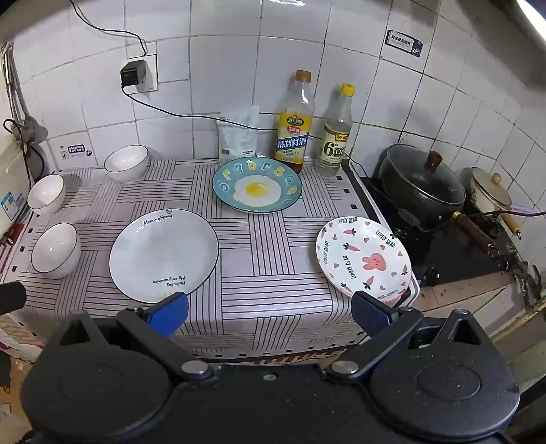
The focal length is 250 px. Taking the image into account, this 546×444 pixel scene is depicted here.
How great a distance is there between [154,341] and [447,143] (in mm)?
973

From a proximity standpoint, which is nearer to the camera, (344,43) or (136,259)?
(136,259)

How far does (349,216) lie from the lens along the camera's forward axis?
0.506m

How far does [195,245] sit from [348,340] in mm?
406

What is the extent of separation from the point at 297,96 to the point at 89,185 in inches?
22.54

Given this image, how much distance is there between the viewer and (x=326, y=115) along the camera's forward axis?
0.603m

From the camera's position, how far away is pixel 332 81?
20.86 inches

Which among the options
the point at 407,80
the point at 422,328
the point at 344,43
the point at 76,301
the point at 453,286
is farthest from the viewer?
the point at 453,286

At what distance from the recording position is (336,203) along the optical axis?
1.912ft

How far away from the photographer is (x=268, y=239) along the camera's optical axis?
0.487 metres

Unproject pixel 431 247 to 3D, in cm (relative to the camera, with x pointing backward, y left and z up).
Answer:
(-61.8, -45.9, -3.2)

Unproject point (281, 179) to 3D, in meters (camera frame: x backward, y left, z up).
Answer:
(-0.596, -0.027, 0.136)

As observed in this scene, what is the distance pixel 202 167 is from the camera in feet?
2.033

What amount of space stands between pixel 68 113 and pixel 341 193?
0.762 m

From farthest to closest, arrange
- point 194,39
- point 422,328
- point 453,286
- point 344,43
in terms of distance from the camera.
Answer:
1. point 453,286
2. point 344,43
3. point 194,39
4. point 422,328

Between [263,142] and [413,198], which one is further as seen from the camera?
[263,142]

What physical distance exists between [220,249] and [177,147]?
0.341m

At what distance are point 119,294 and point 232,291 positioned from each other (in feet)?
0.658

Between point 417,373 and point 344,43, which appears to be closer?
point 417,373

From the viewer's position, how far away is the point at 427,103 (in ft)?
1.883

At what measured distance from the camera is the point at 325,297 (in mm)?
419

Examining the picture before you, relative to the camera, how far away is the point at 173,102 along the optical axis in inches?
20.47

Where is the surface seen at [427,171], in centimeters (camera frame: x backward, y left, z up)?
(-53.8, -39.6, 16.3)
